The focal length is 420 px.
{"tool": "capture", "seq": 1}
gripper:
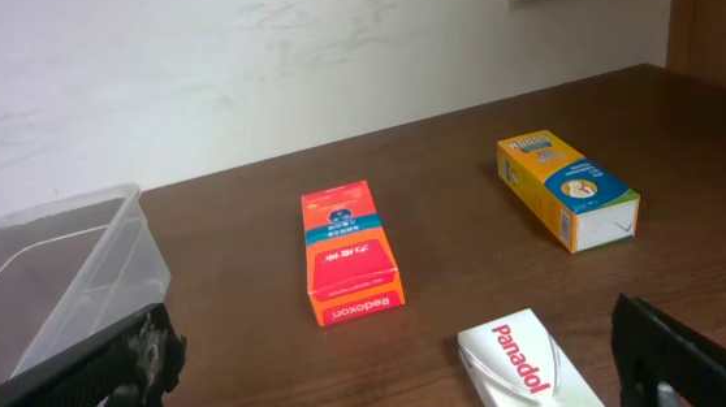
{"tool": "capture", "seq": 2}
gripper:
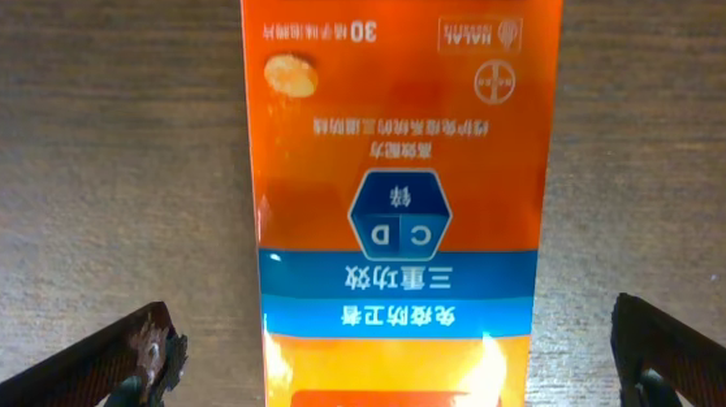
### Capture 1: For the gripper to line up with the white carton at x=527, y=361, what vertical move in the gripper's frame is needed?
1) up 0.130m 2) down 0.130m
2

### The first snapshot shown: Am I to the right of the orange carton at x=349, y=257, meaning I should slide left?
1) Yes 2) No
1

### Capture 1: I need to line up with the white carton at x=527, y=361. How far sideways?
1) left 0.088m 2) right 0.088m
2

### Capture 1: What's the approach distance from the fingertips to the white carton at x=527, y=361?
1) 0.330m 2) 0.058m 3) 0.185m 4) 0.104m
4

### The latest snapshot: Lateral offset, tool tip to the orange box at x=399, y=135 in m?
right 0.005m

